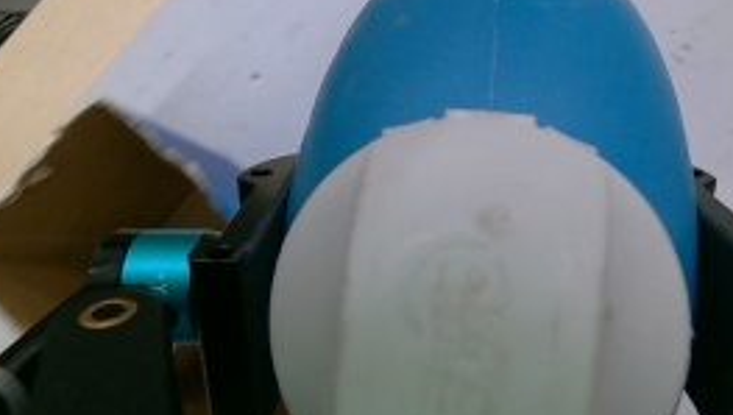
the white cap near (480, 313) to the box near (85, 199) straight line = 32 cm
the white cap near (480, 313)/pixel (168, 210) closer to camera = the white cap near (480, 313)
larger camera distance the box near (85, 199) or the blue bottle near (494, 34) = the box
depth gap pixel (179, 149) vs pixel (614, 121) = 24 cm
